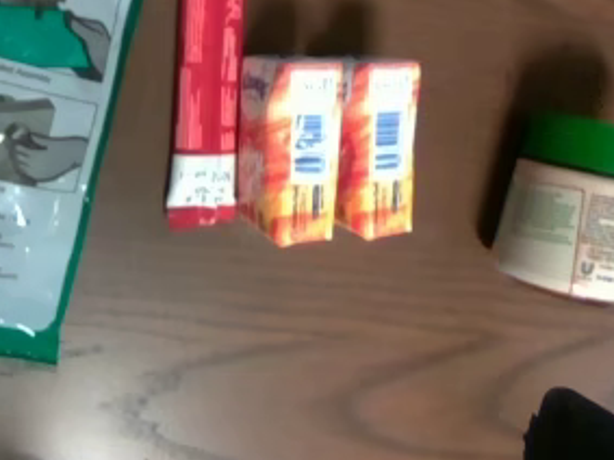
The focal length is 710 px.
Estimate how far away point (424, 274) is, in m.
0.37
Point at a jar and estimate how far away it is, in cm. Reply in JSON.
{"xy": [591, 176], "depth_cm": 32.2}
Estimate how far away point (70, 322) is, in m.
0.32
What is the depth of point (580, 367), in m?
0.42
